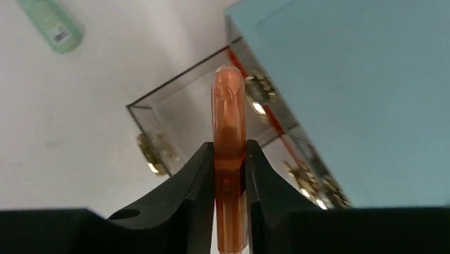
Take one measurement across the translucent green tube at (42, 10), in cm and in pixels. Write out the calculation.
Physical size ≈ 2.6 cm
Endpoints: (31, 20), (54, 2)
Size in the image = √((54 − 31)² + (20 − 2)²) = 29 px
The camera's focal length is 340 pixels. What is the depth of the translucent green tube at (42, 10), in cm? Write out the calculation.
Distance from the camera = focal length × physical size / size in the image = 340 × 2.6 / 29 = 30.5 cm
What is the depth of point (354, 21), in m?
0.171
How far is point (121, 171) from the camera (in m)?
0.307
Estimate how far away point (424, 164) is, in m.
0.171
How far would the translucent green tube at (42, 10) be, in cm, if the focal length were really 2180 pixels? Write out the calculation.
Distance from the camera = focal length × physical size / size in the image = 2180 × 2.6 / 29 = 195.4 cm
